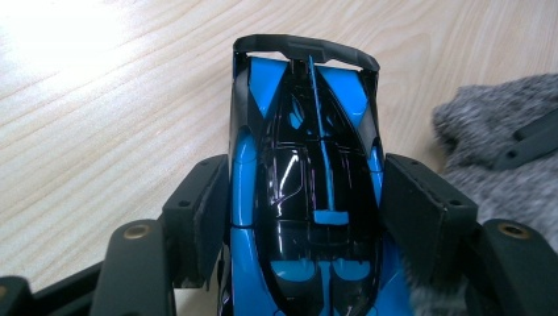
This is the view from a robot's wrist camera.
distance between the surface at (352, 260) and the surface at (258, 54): 86 mm
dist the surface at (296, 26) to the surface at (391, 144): 102 mm
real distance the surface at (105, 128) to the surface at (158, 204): 46 mm
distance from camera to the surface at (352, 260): 92 mm
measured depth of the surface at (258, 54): 117 mm
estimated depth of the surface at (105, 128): 129 mm
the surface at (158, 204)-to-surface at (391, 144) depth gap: 39 mm
